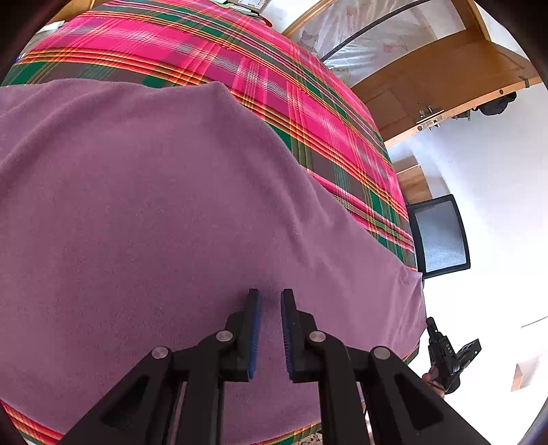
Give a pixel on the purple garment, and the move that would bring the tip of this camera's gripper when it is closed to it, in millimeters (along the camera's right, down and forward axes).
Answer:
(154, 212), offset (-60, -49, -35)

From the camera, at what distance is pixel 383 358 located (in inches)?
2.38

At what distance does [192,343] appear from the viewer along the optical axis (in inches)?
3.67

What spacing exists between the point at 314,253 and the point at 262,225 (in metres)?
0.049

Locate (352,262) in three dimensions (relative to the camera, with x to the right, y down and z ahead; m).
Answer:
(0.077, 0.021, 0.191)

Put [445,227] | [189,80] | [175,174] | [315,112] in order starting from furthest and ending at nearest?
[445,227] > [315,112] > [189,80] > [175,174]

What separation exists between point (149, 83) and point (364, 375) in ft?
0.773

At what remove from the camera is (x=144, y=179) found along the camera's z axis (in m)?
0.094

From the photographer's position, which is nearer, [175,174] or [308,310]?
[175,174]

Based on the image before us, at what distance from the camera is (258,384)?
0.107 metres

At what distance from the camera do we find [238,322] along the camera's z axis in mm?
88

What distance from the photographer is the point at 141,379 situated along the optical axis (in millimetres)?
49

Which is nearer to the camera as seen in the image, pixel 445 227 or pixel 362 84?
pixel 445 227

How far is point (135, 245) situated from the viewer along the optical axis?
0.086 m

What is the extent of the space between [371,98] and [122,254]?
5.580 ft

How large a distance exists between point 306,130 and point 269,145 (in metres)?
0.125

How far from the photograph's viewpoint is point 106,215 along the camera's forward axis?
0.256 ft

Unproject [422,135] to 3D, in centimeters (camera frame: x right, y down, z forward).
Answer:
(104.6, -72.7, 104.3)
